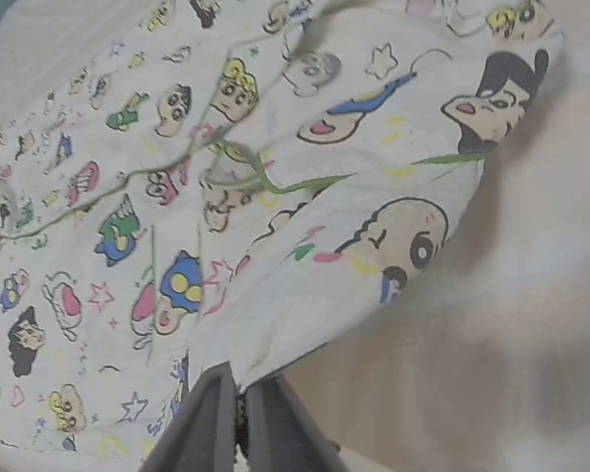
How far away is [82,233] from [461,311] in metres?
0.276

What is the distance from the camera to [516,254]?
0.509ft

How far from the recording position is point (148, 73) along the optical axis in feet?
1.034

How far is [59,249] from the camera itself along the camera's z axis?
296 mm

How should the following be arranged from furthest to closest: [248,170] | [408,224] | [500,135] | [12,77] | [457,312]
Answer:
[12,77] → [248,170] → [457,312] → [500,135] → [408,224]

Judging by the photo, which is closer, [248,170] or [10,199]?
[248,170]

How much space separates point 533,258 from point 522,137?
56mm

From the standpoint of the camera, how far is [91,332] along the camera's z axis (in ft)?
0.813

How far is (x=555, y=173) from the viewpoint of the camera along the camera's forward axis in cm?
15.5

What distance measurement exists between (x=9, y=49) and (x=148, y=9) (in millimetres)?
700

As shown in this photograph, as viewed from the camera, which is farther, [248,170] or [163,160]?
[163,160]

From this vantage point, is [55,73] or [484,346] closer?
[484,346]

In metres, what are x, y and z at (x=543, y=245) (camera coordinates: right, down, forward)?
(0.104, 0.007, 0.151)

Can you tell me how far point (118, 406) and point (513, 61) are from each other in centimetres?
27.5

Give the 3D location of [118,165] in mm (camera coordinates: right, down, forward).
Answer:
(-146, -56, 292)

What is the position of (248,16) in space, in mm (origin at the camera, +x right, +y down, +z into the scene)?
(-32, -168, 263)

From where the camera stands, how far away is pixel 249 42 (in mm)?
256

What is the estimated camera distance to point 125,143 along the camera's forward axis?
298 mm

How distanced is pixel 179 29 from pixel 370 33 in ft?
0.676

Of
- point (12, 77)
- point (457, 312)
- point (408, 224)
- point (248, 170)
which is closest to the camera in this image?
point (408, 224)

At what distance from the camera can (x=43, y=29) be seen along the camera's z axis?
24.62 inches

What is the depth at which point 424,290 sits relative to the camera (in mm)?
167

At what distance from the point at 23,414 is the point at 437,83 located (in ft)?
1.204
